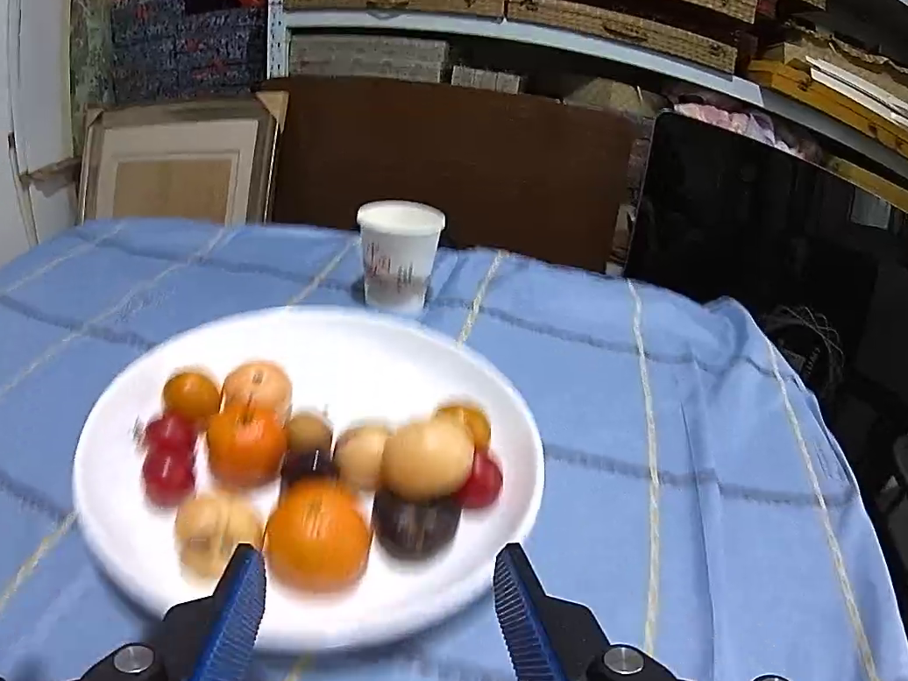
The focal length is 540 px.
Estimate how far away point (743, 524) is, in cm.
28.3
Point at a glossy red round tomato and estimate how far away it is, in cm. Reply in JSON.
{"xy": [166, 472], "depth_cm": 26.1}
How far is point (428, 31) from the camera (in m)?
1.039
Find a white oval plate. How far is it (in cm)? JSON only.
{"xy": [351, 365], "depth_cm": 37.1}
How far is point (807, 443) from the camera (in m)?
0.338
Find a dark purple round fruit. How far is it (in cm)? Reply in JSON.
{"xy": [414, 532], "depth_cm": 24.7}
